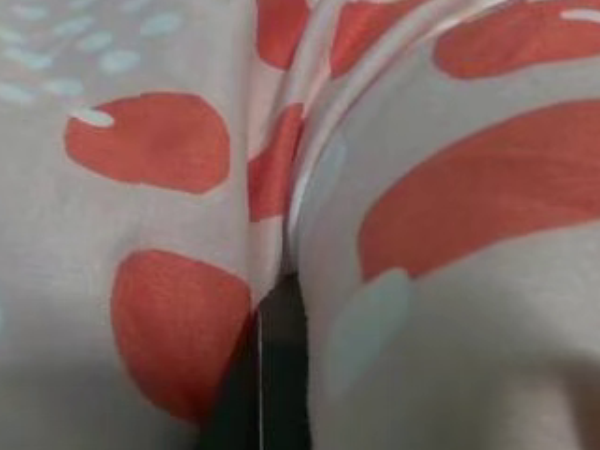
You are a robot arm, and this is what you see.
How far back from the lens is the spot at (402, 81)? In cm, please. 10
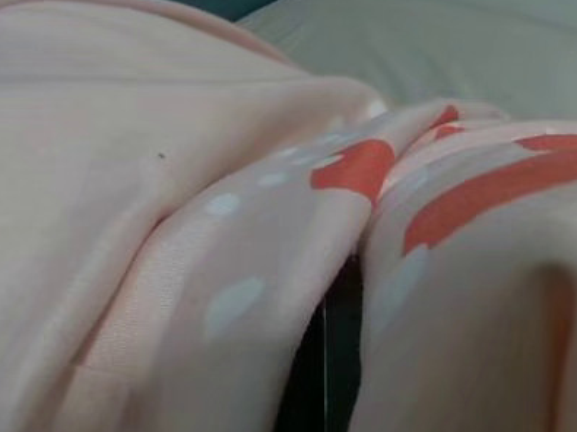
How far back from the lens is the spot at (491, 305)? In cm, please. 6
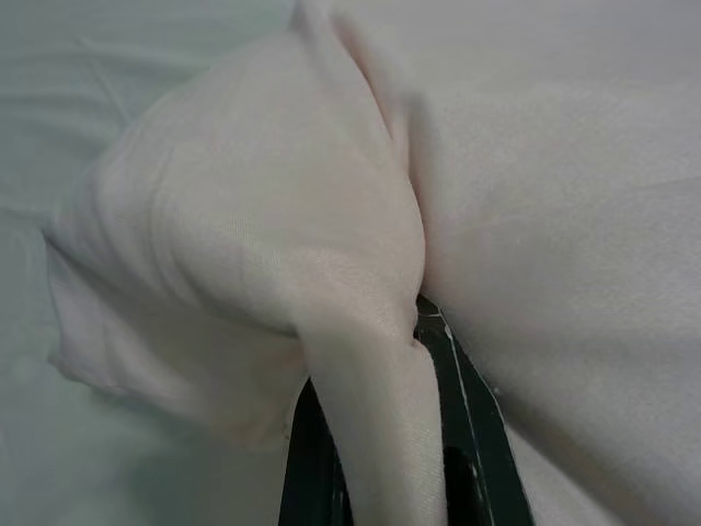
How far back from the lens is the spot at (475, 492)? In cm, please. 6
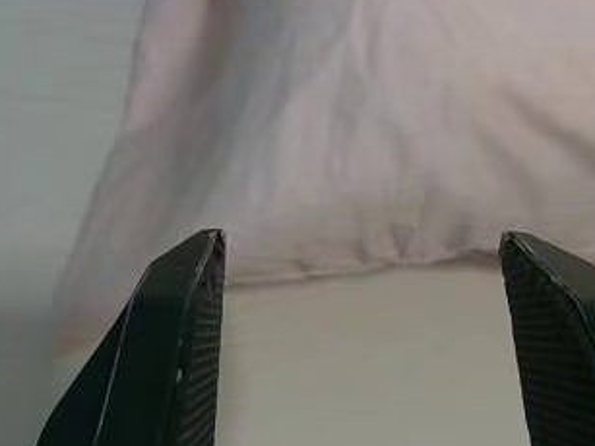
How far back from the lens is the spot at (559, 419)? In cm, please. 9
